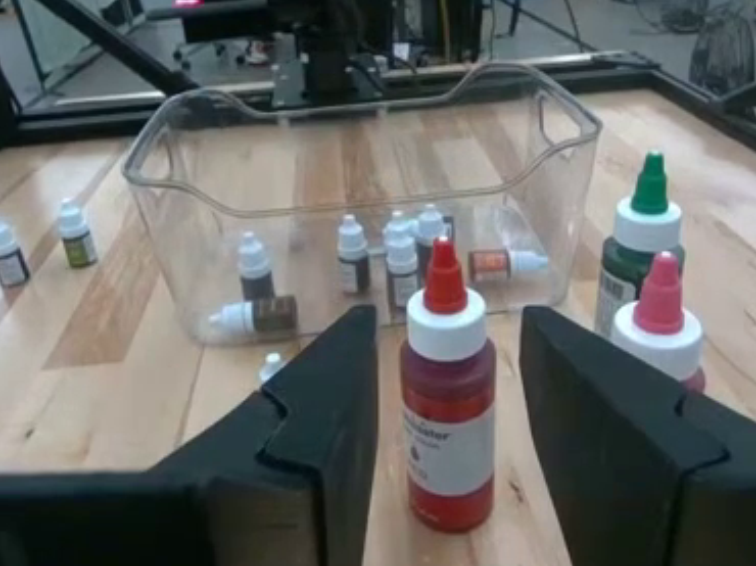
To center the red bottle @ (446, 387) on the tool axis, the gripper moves 1 cm right and 8 cm down.
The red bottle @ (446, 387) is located 12 cm from the end effector's fingertips.
